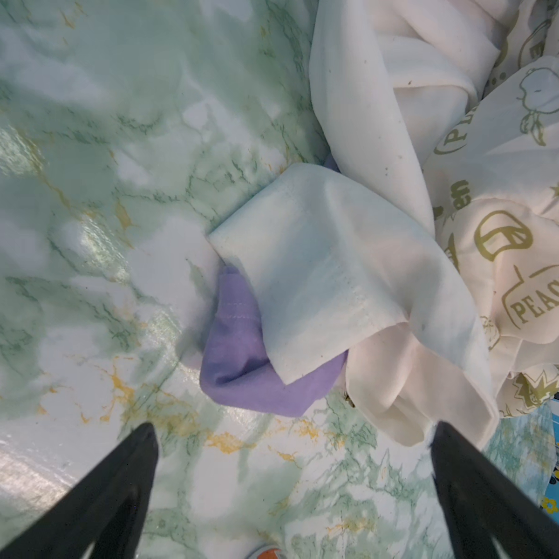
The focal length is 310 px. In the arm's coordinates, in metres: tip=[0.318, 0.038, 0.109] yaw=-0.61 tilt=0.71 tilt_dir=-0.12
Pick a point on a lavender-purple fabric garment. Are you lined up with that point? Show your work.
Lavender-purple fabric garment: at (241, 381)
Spot straight below the gripper: (179, 335)
Offset right in the picture ≈ 0.019 m
Offset up in the picture ≈ -0.017 m
Picture right, in the arm's axes = (cos(yaw), sin(yaw)) = (cos(-0.61), sin(-0.61)) = (0.820, -0.573)
Picture up, in the arm's axes = (-sin(yaw), cos(yaw)) = (0.573, 0.820)
Move = offset right * picture right + offset up * picture up = 0.019 * (0.820, -0.573) + (-0.017) * (0.573, 0.820) = (0.006, -0.025) m
Target = tip + move = (0.318, 0.038) + (0.006, -0.025) = (0.324, 0.013) m
Distance to move = sqrt(0.006^2 + (-0.025)^2) = 0.026 m
Lined up (within 0.02 m)? 0.026 >= 0.02, so no
